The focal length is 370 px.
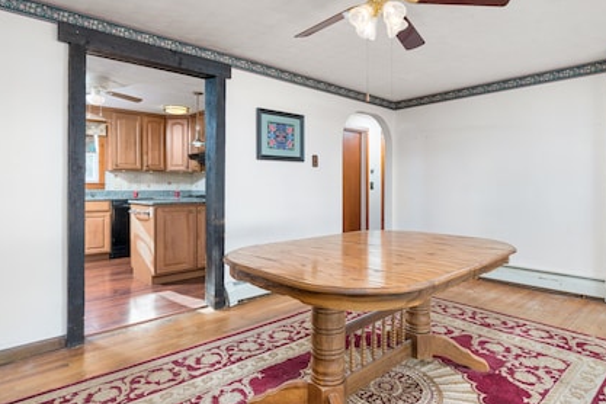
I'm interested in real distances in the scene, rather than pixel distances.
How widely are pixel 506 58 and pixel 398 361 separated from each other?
2.78m

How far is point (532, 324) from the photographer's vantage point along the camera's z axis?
2.79 meters

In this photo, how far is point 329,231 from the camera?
14.3 ft

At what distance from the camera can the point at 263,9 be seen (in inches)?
93.9

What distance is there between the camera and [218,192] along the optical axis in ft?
10.9

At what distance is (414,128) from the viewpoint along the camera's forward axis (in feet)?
15.6

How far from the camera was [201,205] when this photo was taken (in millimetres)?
4422

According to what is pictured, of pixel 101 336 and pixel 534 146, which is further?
pixel 534 146

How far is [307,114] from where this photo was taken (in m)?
3.99

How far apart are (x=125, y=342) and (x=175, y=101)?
3.33 metres

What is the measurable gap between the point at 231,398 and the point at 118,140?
4797 mm

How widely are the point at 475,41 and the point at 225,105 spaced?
2.17 meters

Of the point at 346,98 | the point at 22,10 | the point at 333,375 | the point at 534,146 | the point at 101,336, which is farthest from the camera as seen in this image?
the point at 346,98

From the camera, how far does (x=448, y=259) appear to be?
5.57ft

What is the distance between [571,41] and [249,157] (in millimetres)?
2892

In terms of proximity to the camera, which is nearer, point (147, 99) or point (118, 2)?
point (118, 2)

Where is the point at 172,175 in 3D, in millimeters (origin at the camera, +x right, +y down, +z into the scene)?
(-2192, -480, 6428)

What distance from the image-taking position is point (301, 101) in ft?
12.9

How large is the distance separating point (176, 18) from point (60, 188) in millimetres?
1388

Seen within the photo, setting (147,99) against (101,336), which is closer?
(101,336)

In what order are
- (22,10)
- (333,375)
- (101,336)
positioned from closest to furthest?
(333,375), (22,10), (101,336)

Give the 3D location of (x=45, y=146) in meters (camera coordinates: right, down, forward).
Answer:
(-1.64, -0.37, 2.47)

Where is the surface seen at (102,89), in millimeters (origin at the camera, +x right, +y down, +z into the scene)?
(-2323, -1333, 4412)
